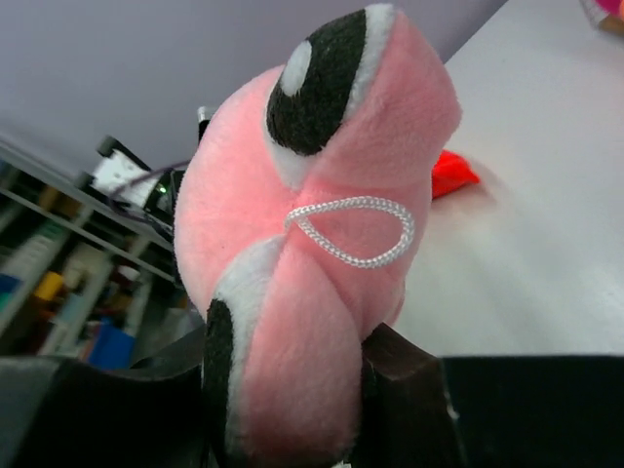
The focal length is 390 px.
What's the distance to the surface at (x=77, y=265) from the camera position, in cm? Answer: 259.7
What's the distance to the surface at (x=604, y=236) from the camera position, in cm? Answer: 35.4
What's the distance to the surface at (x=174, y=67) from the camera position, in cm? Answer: 72.2
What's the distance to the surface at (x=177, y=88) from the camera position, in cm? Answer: 74.4
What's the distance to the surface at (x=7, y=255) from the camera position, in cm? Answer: 226.4
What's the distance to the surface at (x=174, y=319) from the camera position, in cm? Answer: 143.6
